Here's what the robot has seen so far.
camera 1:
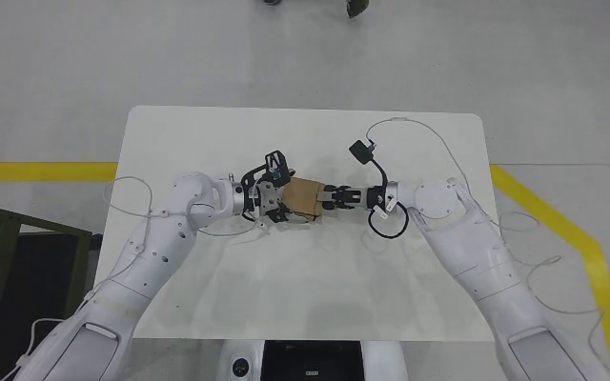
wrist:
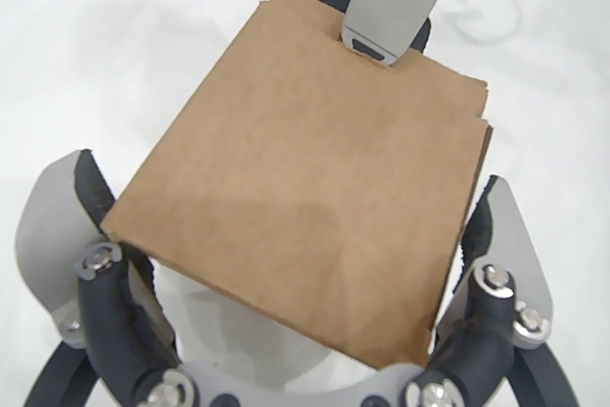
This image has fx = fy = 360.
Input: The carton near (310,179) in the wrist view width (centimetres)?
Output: 8.1 centimeters
